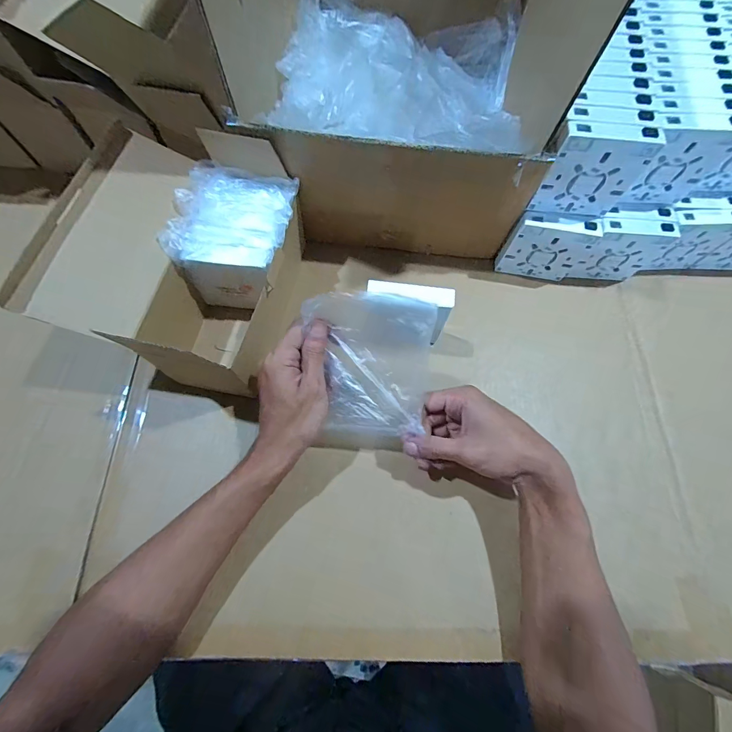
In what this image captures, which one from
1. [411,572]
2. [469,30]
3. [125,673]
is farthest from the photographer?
[469,30]

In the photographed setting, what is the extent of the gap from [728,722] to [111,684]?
3.438ft

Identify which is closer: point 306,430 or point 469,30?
point 306,430

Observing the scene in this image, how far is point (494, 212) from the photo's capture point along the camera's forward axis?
38.7cm

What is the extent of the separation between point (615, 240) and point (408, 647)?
470 millimetres

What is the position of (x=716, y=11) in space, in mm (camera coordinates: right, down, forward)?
(373, -378, 382)

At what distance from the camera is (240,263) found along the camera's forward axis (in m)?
0.355

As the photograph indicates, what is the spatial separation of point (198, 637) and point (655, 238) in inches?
24.25

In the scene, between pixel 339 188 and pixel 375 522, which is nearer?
pixel 375 522

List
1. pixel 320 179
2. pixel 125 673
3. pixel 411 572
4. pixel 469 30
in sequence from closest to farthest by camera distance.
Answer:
pixel 125 673, pixel 411 572, pixel 320 179, pixel 469 30

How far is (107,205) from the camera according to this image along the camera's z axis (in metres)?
0.343

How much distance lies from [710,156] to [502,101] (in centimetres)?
26.2

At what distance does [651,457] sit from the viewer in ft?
1.271

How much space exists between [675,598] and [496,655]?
0.186 m

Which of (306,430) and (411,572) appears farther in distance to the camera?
(411,572)

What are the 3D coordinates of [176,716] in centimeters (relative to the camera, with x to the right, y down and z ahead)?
(-21.7, 40.2, 41.1)

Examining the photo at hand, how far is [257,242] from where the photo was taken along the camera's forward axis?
0.359 m

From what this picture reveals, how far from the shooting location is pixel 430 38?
19.63 inches

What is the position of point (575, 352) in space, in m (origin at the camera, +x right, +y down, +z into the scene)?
(0.250, -0.016, 0.427)

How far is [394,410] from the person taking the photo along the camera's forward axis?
13.25 inches

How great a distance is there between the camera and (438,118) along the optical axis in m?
0.409

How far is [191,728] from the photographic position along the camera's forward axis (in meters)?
0.398

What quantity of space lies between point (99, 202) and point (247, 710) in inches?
21.42
